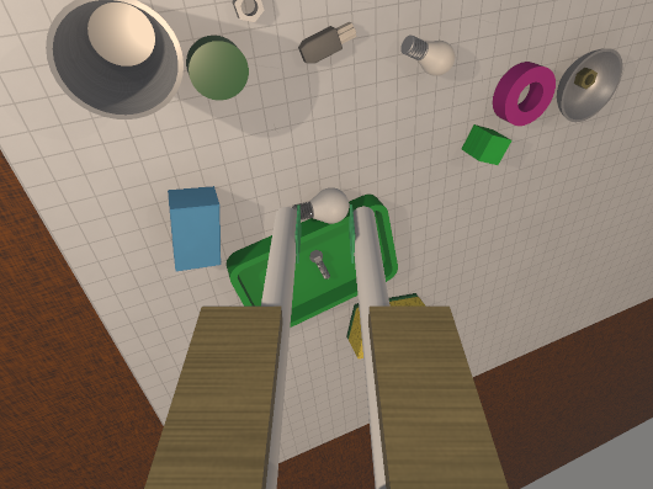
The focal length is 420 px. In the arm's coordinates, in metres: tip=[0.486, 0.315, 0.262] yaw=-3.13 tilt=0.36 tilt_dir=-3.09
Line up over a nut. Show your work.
Nut: pixel (256, 9)
Going straight down, the gripper lands at: (216, 51)
Error right in the image ≈ 0.034 m
Error up in the image ≈ 0.025 m
Image right, in the arm's axes = (cos(yaw), sin(yaw)) = (cos(-3.13), sin(-3.13)) = (-1.000, -0.012)
Image up, in the arm's axes = (-sin(yaw), cos(yaw)) = (0.012, -1.000)
Move = error right × image right + error up × image up = 0.034 × (-1.000, -0.012) + 0.025 × (0.012, -1.000) = (-0.034, -0.025) m
New position = tip + move = (0.486, 0.315) + (-0.034, -0.025) = (0.452, 0.290) m
Distance to move = √((-0.034)² + (-0.025)²) = 0.042 m
Lined up before the move (within 0.02 m)? 0.042 ≥ 0.02, so no
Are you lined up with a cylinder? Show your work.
Cylinder: pixel (217, 68)
Going straight down, the gripper lands at: (216, 51)
Error right in the image ≈ -0.001 m
Error up in the image ≈ -0.012 m
Image right, in the arm's axes = (cos(yaw), sin(yaw)) = (cos(-3.13), sin(-3.13)) = (-1.000, -0.012)
Image up, in the arm's axes = (-sin(yaw), cos(yaw)) = (0.012, -1.000)
Move = error right × image right + error up × image up = -0.001 × (-1.000, -0.012) + (-0.012) × (0.012, -1.000) = (0.001, 0.012) m
New position = tip + move = (0.486, 0.315) + (0.001, 0.012) = (0.487, 0.327) m
Distance to move = √(0.001² + 0.012²) = 0.012 m
Lined up (within 0.02 m)? 0.012 < 0.02, so yes
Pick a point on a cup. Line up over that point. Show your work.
Cup: pixel (115, 56)
Going straight down, the gripper lands at: (216, 51)
Error right in the image ≈ -0.068 m
Error up in the image ≈ 0.000 m
Image right, in the arm's axes = (cos(yaw), sin(yaw)) = (cos(-3.13), sin(-3.13)) = (-1.000, -0.012)
Image up, in the arm's axes = (-sin(yaw), cos(yaw)) = (0.012, -1.000)
Move = error right × image right + error up × image up = -0.068 × (-1.000, -0.012) + 0.000 × (0.012, -1.000) = (0.068, 0.001) m
New position = tip + move = (0.486, 0.315) + (0.068, 0.001) = (0.554, 0.316) m
Distance to move = √(0.068² + 0.001²) = 0.068 m
Lined up before the move (within 0.02 m)? 0.068 ≥ 0.02, so no
